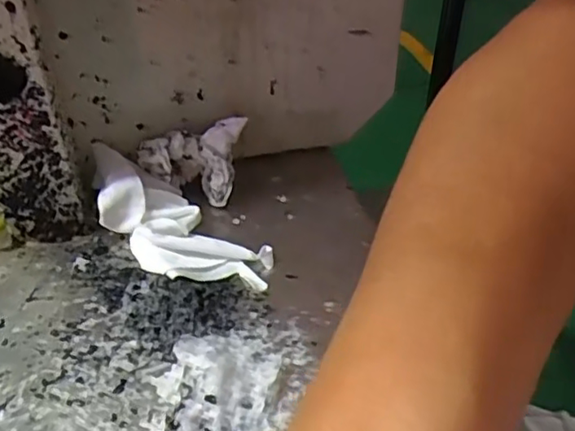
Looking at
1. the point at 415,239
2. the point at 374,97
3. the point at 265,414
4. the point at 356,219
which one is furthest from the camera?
the point at 374,97

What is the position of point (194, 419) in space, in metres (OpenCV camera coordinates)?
(-0.037, 0.081, 0.243)

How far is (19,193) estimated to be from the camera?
0.312 meters

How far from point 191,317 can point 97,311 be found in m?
0.047

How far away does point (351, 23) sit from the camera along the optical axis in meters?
0.349

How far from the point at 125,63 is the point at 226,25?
5.8 centimetres

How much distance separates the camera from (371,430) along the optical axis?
0.365 ft

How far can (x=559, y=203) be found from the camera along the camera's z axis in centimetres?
18.3

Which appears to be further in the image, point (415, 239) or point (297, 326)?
point (297, 326)

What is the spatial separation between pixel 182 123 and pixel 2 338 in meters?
0.153

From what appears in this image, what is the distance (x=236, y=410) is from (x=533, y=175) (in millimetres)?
145

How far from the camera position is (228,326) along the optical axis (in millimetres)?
287

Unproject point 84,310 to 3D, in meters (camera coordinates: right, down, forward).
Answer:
(-0.098, 0.046, 0.296)

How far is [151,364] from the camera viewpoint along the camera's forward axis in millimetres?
271

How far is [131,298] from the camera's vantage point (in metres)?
0.293

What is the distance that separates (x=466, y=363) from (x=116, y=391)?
18.2 cm

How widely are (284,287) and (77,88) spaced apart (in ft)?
0.502

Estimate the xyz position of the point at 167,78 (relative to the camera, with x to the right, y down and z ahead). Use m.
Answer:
(-0.067, -0.076, 0.341)

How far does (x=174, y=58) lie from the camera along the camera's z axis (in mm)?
334

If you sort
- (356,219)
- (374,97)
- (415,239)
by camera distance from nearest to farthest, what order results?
(415,239)
(356,219)
(374,97)

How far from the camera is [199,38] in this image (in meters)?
0.331

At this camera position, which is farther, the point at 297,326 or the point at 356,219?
the point at 356,219

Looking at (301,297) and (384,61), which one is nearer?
(301,297)
